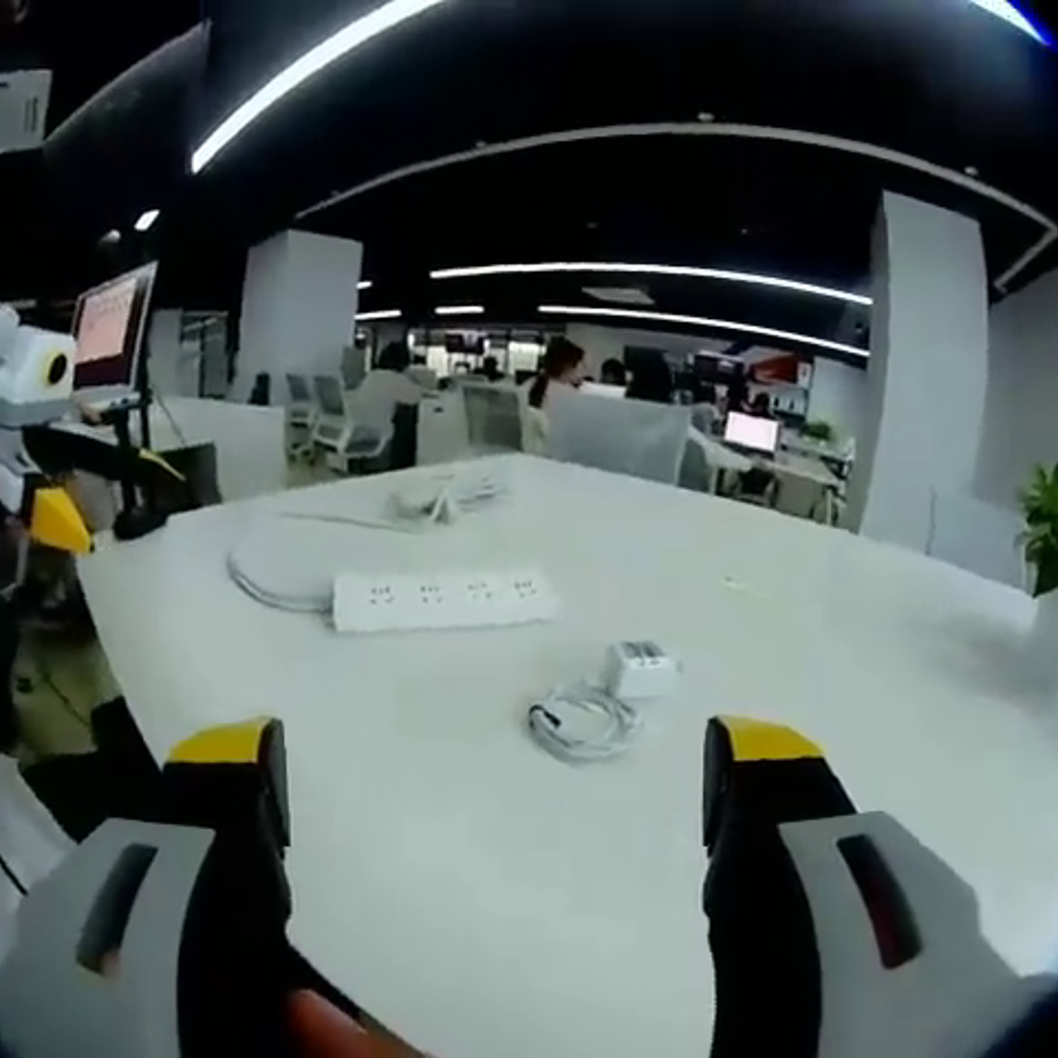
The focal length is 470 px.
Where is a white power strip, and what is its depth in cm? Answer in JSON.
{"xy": [448, 600], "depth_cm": 40.8}
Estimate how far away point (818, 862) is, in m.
0.044
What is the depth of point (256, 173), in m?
2.890
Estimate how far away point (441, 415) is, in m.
3.373
